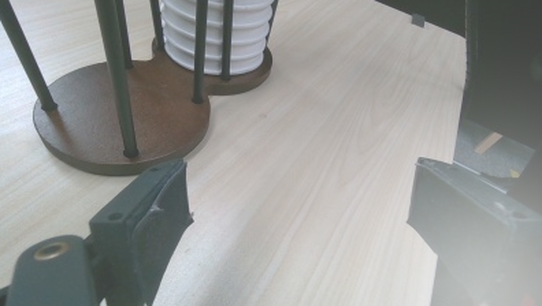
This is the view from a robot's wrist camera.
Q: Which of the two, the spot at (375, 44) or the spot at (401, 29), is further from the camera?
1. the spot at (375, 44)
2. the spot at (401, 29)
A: 2
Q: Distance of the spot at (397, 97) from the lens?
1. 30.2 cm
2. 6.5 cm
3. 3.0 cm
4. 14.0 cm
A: 1
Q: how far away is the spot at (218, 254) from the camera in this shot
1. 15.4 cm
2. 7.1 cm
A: 1
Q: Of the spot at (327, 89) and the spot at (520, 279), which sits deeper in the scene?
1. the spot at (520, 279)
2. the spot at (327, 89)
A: 2
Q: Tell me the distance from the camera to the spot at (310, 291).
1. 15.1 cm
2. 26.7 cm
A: 1
